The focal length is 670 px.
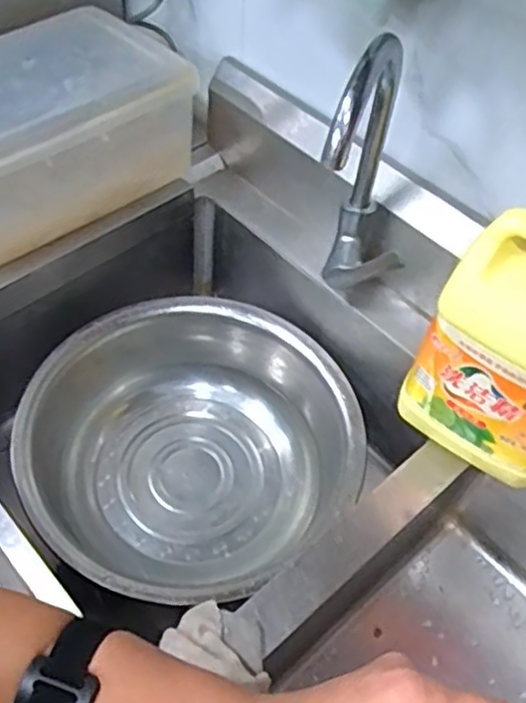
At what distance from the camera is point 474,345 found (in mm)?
682

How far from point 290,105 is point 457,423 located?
0.586m

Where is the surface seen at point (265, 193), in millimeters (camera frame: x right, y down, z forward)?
(3, -262, 1144)

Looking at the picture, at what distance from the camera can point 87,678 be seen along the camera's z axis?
0.306 meters

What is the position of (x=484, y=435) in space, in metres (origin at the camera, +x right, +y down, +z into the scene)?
(0.241, 0.093, 0.750)

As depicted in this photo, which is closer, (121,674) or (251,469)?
(121,674)

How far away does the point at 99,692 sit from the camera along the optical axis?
301 millimetres

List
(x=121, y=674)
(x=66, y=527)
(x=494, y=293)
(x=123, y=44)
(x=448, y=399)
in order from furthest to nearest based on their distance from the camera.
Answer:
(x=123, y=44), (x=66, y=527), (x=448, y=399), (x=494, y=293), (x=121, y=674)

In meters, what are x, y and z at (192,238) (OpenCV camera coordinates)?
(-0.117, -0.184, 1.113)

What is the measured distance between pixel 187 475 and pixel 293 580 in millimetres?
371

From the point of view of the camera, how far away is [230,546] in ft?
3.131

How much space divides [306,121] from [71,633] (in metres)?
0.928

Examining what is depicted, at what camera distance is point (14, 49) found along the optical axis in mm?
964

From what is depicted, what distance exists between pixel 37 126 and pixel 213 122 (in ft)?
1.080

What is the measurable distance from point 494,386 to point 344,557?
23.7cm

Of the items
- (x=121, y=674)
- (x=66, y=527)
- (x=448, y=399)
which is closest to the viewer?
(x=121, y=674)

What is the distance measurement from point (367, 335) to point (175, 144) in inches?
15.34

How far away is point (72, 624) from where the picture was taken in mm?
330

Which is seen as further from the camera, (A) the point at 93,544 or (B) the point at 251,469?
(B) the point at 251,469

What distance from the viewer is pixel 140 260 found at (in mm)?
1057

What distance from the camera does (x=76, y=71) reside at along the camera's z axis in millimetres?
927

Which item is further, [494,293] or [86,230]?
[86,230]

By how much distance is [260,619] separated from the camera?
0.661 m
